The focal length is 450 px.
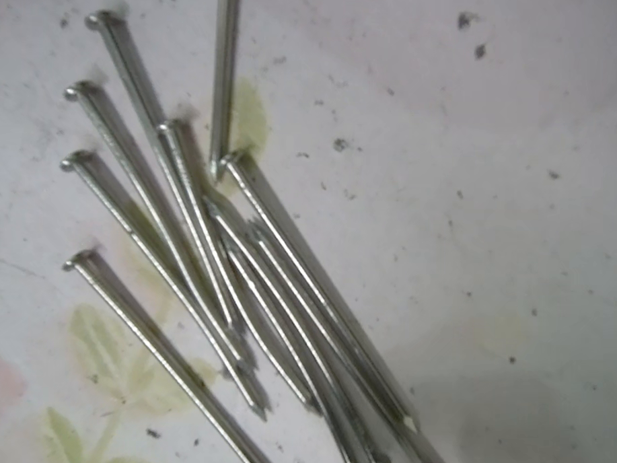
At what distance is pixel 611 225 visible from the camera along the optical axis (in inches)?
3.48

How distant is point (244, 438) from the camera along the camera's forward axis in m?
0.121

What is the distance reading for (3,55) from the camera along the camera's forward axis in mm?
118

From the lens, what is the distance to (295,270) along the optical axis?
108mm

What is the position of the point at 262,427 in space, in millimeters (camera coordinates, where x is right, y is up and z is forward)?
(-11, -47, 119)

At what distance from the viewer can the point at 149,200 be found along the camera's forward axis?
0.372ft

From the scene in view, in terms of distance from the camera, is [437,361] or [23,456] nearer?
[437,361]

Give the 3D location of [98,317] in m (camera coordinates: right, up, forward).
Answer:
(-0.054, -0.021, 0.125)

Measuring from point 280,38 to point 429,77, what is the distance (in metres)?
0.033

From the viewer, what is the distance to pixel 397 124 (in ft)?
0.315

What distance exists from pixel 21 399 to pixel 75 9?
9.9cm

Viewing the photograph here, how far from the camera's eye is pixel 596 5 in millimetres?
82

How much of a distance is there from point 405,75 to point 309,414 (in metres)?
0.079

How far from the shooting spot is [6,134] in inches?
4.80

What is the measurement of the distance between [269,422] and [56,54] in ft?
0.320

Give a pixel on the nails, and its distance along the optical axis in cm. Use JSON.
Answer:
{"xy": [216, 273], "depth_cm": 11.3}

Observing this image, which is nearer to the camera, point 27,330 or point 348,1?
point 348,1
